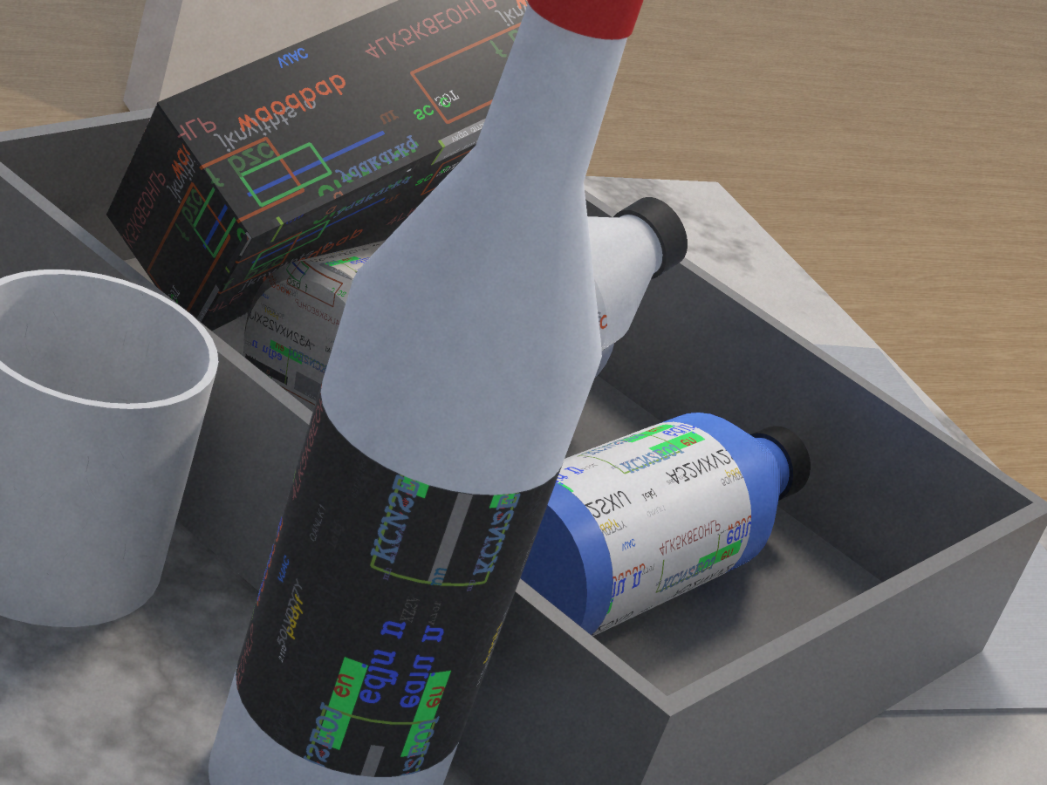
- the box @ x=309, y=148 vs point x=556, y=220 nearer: point x=556, y=220
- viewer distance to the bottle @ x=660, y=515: 82.6 cm
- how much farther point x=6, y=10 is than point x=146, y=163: 212.0 cm
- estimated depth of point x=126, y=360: 80.7 cm
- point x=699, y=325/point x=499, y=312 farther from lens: point x=699, y=325
